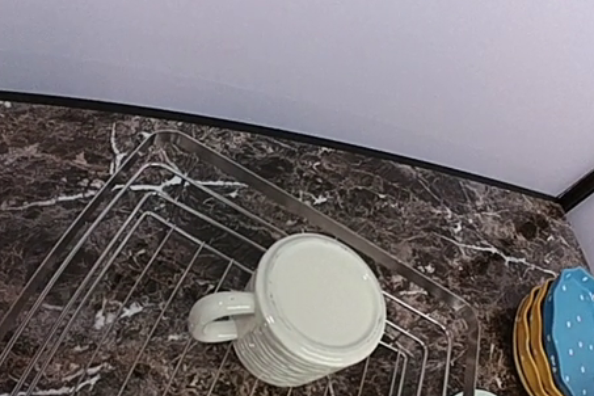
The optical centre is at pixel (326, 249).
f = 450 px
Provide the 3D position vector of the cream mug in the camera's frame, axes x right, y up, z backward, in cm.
-1.3, -4.6, -29.2

